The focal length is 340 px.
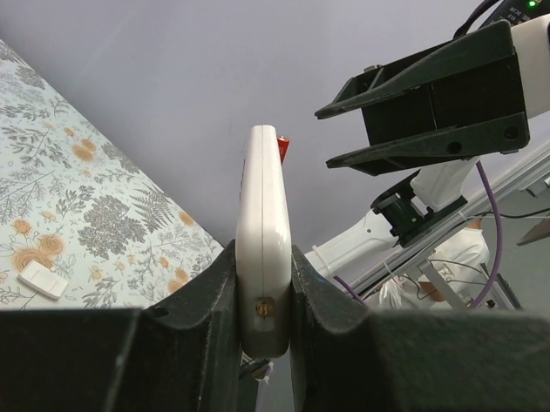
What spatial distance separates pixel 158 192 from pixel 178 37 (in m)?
0.322

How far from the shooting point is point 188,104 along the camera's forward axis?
73.4cm

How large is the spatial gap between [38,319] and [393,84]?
0.702ft

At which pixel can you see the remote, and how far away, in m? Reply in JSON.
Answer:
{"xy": [262, 213], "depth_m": 0.106}

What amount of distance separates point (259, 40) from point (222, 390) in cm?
72.5

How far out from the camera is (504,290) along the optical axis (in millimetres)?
639

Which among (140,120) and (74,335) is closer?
(74,335)

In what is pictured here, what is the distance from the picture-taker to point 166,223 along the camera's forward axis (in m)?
0.672

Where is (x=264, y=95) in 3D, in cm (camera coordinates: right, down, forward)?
(-2.2, -23.5, 72.5)

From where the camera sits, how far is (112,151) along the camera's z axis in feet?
2.272

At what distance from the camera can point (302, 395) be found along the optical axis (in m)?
0.069

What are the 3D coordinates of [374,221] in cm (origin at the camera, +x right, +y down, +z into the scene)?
(16.0, 2.5, 55.5)

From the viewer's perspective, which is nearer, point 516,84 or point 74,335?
point 74,335

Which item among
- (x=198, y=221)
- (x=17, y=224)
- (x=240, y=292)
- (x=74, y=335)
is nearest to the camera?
(x=74, y=335)

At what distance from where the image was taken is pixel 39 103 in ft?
2.002

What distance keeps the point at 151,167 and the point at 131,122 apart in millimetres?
107

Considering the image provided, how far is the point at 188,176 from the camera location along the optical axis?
785 millimetres

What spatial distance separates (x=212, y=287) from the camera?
91 millimetres
